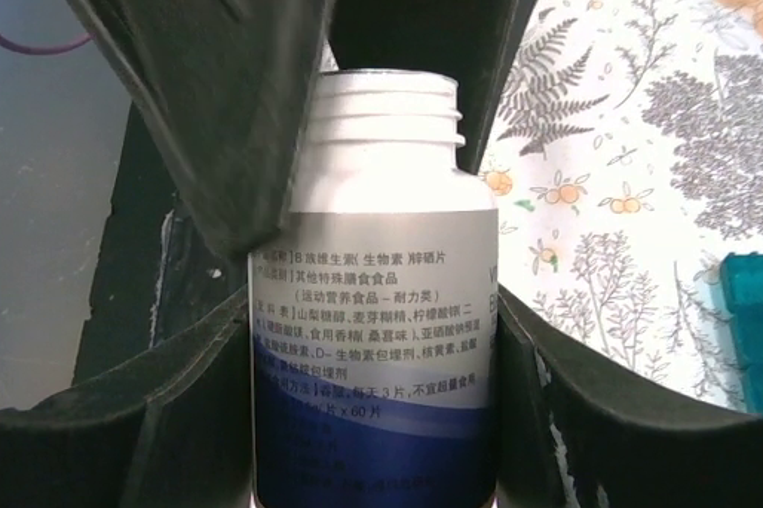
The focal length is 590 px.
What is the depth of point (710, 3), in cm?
39.5
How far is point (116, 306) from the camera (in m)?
0.396
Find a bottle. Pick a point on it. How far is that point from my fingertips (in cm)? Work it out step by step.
Where the fingertips would meet: at (376, 292), depth: about 14.9 cm
Bottle: at (373, 293), depth: about 9.6 cm
Forward = object depth - fingertip depth = 9.6 - 14.9 = -5.3 cm
Right of the fingertips: about 0.0 cm
Down from the fingertips: about -0.7 cm
Straight-line distance = sqrt(forward^2 + right^2 + down^2) = sqrt((-5.3)^2 + 0.0^2 + (-0.7)^2) = 5.3 cm
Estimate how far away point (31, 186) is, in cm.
46.9
